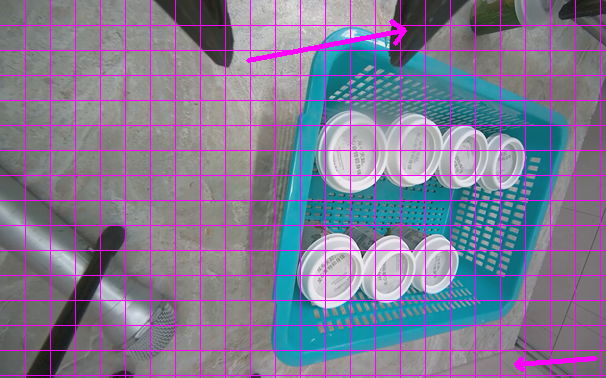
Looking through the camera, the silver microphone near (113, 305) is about 19.2 cm away.
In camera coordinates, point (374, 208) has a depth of 32.0 cm.
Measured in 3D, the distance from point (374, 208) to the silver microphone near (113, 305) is 31.0 cm.
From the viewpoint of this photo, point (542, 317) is 60.1 cm away.
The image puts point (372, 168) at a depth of 21.2 cm.
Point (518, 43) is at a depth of 36.3 cm.
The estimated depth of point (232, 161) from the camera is 23.8 cm.
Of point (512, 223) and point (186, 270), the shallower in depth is point (186, 270).
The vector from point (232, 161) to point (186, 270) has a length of 12.9 cm.
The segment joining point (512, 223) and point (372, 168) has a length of 26.2 cm.
